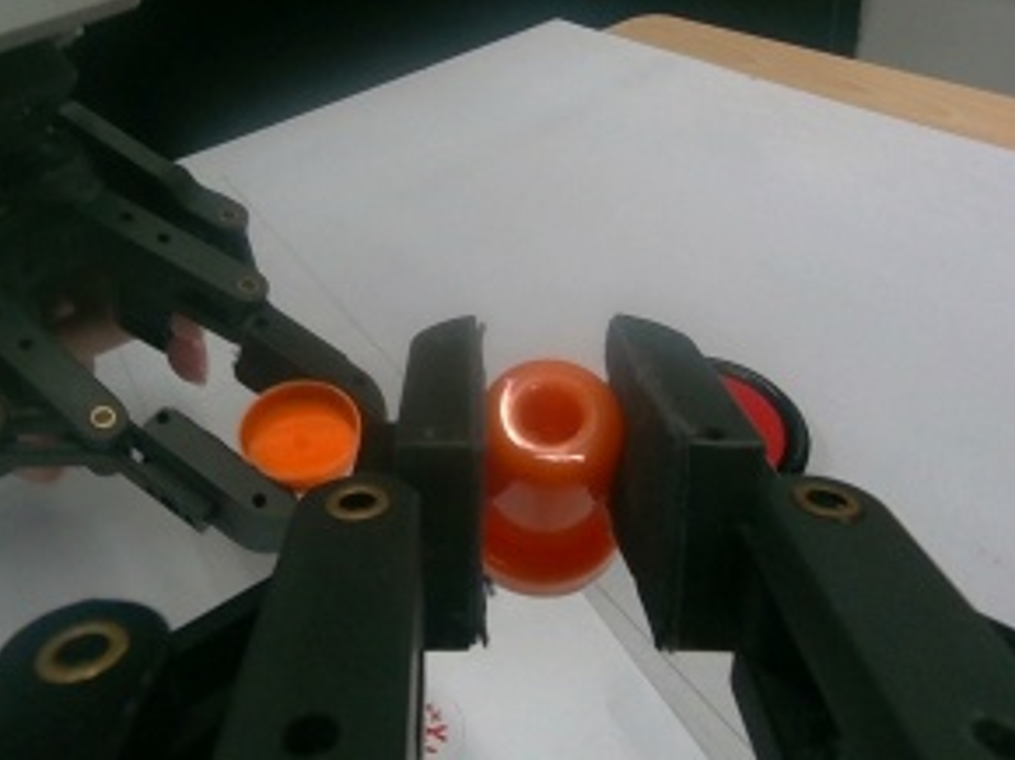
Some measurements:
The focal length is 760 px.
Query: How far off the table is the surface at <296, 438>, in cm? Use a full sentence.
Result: Measured up from the table, the surface at <296, 438> is at 7.6 centimeters.
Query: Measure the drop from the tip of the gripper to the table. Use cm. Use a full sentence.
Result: The fingertips are 11.7 centimeters off the table.
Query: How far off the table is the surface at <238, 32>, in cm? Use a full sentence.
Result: Relative to the table, the height of the surface at <238, 32> is 4.9 centimeters.
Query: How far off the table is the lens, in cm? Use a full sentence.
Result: The lens's height over the table is 19.4 centimeters.
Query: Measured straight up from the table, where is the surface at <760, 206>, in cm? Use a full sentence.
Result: The surface at <760, 206> is 0.0 centimeters above the table.
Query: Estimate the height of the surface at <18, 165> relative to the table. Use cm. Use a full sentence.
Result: The surface at <18, 165> is 13.2 centimeters above the table.
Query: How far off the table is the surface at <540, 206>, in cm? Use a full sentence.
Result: Relative to the table, the height of the surface at <540, 206> is 0.0 centimeters.
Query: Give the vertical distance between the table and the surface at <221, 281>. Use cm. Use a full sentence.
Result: Relative to the table, the height of the surface at <221, 281> is 9.9 centimeters.
